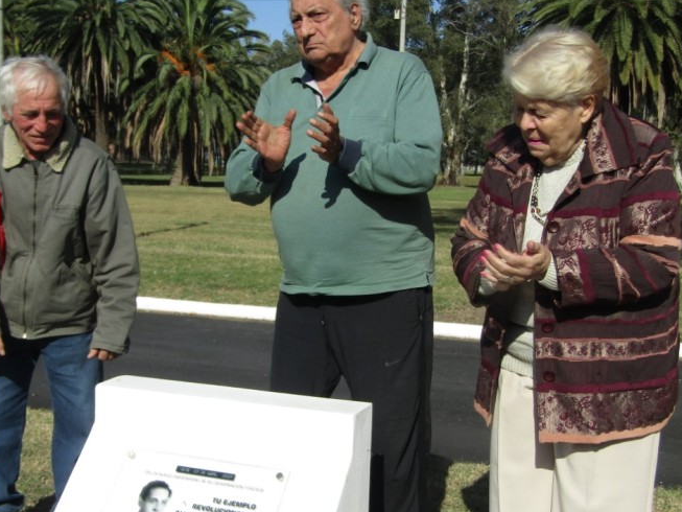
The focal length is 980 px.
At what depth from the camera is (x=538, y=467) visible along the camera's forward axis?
302 cm

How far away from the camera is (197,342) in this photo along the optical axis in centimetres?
832

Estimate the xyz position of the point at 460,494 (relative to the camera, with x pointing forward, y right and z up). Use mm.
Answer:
(4501, 544, -1091)

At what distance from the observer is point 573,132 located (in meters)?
2.79

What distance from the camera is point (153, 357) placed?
7622mm

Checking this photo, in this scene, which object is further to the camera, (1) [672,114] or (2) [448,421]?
(1) [672,114]

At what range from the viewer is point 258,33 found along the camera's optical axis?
46.3 meters

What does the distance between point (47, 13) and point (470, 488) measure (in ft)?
140

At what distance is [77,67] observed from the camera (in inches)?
1697

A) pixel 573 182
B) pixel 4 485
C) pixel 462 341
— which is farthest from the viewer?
pixel 462 341

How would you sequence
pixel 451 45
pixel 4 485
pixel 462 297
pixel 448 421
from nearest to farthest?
pixel 4 485
pixel 448 421
pixel 462 297
pixel 451 45

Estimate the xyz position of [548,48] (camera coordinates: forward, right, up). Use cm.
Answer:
(273, 57, 57)

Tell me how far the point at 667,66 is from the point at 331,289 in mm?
27853

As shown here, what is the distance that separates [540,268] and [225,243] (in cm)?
1357

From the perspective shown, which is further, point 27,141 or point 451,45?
point 451,45

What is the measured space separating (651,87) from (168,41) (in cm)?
2380

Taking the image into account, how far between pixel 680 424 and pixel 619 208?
3.72 m

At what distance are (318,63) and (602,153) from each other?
1074 mm

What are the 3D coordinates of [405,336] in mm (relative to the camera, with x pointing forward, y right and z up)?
(3310, 218, -273)

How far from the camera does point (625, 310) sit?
2752 millimetres

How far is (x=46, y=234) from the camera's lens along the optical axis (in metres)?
3.57

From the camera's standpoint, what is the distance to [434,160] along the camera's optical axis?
3211 mm

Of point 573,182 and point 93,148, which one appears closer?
point 573,182
